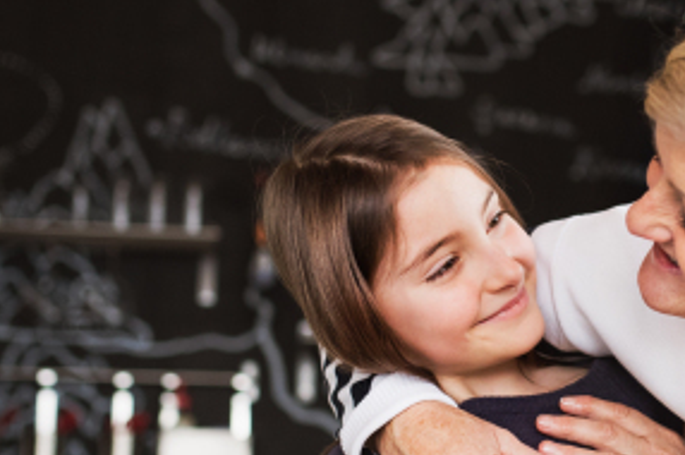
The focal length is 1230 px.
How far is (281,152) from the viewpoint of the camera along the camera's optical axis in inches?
152

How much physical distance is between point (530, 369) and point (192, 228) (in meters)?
2.41

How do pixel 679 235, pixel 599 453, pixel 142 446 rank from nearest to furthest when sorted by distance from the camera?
pixel 679 235, pixel 599 453, pixel 142 446

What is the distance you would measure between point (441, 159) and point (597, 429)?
0.31 metres

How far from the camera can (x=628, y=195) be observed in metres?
3.97

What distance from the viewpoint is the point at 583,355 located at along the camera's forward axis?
1327 mm

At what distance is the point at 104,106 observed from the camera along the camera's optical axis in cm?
389

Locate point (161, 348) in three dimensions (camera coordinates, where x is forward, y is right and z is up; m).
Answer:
(3.74, -0.53, -0.36)

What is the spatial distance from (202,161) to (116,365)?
0.67 meters

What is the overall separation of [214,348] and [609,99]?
153 cm

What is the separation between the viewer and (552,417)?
1.15 m

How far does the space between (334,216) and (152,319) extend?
8.56ft

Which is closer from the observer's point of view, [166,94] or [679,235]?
[679,235]

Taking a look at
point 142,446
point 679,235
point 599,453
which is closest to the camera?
point 679,235

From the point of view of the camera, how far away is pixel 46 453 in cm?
357

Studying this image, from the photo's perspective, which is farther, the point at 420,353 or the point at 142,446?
the point at 142,446

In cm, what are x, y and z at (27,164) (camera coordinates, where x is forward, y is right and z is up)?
(384, -94, 19)

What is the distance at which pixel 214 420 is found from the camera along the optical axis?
372cm

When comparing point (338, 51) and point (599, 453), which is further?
point (338, 51)

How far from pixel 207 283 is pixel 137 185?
405 millimetres

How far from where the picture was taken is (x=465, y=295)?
1.17 metres

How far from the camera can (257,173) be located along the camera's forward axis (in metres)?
3.76

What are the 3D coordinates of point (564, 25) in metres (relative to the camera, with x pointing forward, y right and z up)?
(4.13, 0.74, 0.68)
